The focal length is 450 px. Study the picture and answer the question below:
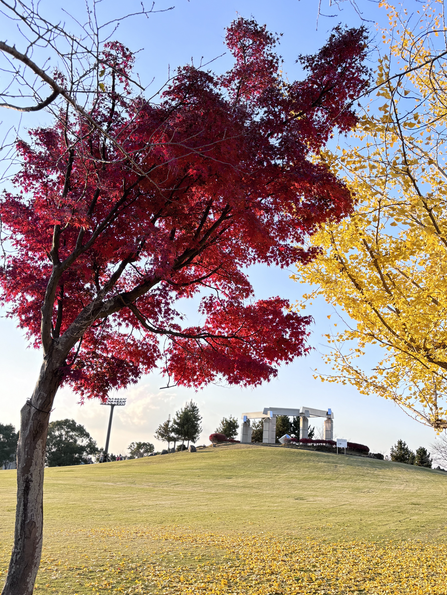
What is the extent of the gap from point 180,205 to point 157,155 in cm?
65

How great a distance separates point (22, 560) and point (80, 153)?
12.6ft

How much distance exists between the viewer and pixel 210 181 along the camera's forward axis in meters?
5.23

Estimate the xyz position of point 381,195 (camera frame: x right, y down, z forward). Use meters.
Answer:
(2.12, -1.37, 6.11)

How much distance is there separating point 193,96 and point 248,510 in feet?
43.5

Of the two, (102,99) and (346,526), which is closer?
(102,99)

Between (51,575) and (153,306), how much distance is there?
168 inches

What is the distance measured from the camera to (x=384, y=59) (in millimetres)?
5433

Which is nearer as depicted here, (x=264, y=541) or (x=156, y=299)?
(x=156, y=299)

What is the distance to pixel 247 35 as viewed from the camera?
6505 mm

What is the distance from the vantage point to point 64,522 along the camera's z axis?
11608mm

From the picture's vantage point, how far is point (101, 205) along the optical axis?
19.5 ft

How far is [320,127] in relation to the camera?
593 cm

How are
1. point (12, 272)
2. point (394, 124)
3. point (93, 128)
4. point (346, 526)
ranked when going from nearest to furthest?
1. point (93, 128)
2. point (394, 124)
3. point (12, 272)
4. point (346, 526)

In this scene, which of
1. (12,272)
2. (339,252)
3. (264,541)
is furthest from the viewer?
(264,541)

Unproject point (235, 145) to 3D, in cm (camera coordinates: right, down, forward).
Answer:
(13, -170, 513)

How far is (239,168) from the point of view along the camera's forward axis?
5.25 metres

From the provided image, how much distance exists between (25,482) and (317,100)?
18.2ft

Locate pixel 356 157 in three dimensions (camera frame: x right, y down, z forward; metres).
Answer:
(2.09, -2.19, 7.17)

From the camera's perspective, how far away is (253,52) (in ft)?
21.2

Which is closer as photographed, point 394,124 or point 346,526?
point 394,124

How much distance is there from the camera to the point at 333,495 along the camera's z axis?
18537mm

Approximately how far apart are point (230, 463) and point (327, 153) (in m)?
23.3
